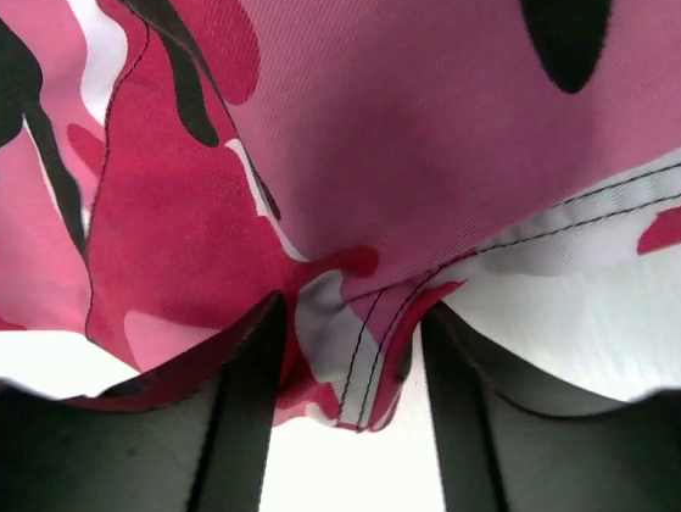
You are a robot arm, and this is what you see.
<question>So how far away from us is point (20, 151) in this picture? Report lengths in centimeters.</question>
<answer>around 18.7 centimeters</answer>
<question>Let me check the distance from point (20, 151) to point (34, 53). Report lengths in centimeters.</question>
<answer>around 4.1 centimeters</answer>
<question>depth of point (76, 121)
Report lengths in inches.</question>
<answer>around 6.6 inches</answer>
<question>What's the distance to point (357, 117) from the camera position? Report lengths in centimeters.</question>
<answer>around 11.2 centimeters</answer>
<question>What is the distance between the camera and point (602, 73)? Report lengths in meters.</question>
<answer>around 0.101 meters</answer>
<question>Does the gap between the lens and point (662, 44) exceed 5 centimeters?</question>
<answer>yes</answer>
